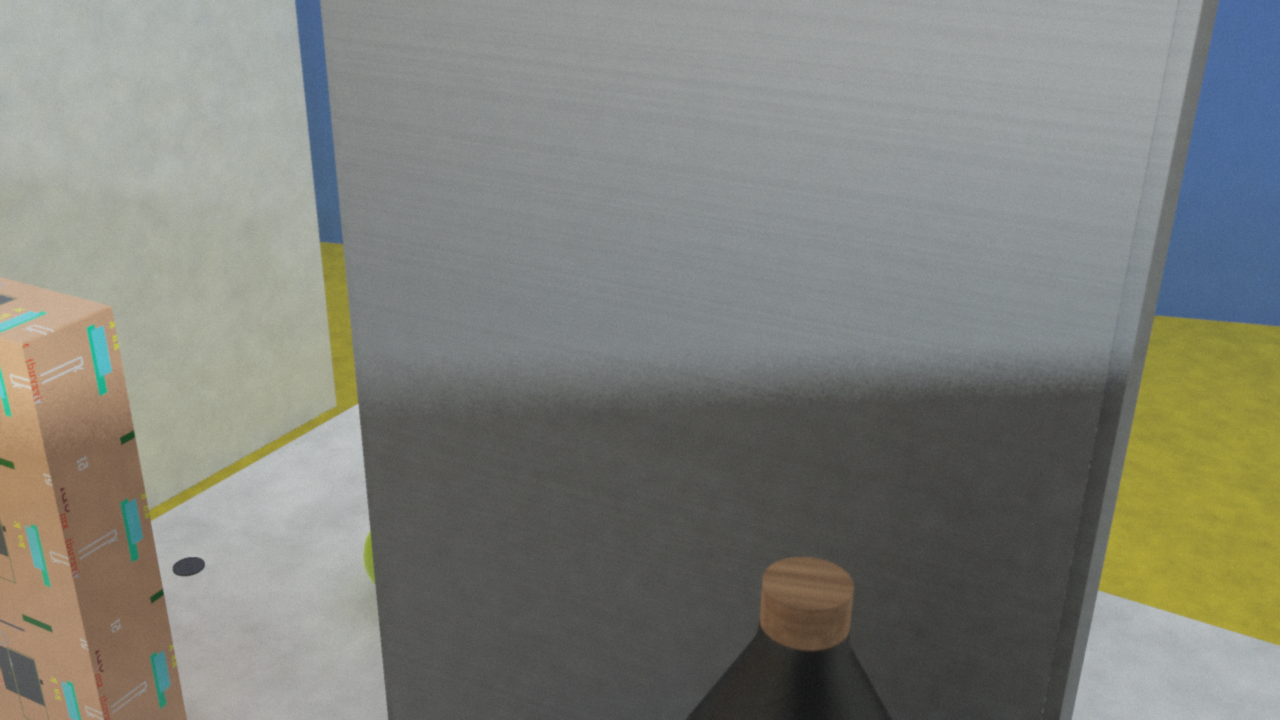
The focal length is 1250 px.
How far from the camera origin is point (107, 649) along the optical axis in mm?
665

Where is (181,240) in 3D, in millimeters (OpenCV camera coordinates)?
(-950, -248, 2593)

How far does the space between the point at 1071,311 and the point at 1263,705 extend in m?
0.525

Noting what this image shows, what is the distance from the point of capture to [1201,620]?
7.826 ft

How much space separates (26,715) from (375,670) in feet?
0.710

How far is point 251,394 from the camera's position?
286.8 centimetres

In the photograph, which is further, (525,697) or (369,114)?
(525,697)

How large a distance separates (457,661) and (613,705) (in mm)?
91

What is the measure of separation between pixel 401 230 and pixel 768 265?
17.3 centimetres

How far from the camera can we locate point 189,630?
88.1 centimetres

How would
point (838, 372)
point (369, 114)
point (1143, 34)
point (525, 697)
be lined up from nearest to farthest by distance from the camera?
point (1143, 34)
point (838, 372)
point (369, 114)
point (525, 697)

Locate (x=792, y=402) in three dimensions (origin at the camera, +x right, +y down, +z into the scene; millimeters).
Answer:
(61, 17, 502)

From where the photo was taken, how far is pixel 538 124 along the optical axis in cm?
50.4

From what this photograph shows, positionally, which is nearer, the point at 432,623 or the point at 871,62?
the point at 871,62

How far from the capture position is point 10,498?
0.632m

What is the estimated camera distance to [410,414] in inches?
23.48

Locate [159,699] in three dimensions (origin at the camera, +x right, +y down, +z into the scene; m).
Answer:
(-0.272, 0.192, 0.708)

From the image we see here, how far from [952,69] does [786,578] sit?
180 mm

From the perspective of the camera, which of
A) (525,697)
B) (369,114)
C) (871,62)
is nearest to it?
(871,62)

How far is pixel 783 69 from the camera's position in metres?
0.450

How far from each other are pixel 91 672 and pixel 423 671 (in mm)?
174

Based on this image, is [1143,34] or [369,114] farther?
[369,114]

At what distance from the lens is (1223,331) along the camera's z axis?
3.626 m
